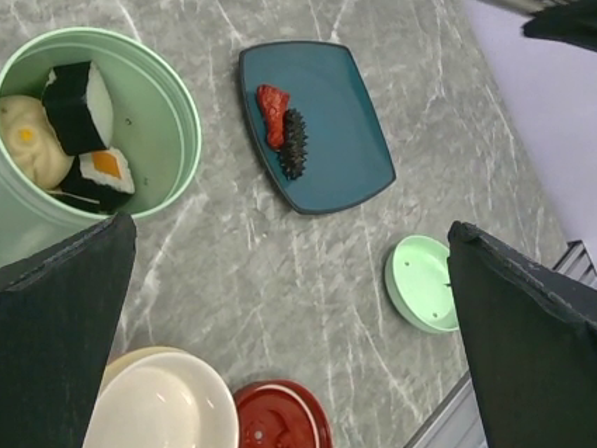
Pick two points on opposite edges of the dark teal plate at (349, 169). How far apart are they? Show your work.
Physical span ≈ 18.6 cm
Edge pixels: (285, 43), (342, 209)
Apparent span = √((342 − 285)² + (209 − 43)²) = 176 px
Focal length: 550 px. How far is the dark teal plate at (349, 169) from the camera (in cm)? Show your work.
Depth = focal length × physical span / apparent span = 550 × 18.6 / 176 = 58.1 cm
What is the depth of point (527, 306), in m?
0.095
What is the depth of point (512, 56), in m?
0.956
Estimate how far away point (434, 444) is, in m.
0.579
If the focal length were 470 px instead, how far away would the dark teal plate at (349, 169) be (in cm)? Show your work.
Depth = focal length × physical span / apparent span = 470 × 18.6 / 176 = 49.7 cm
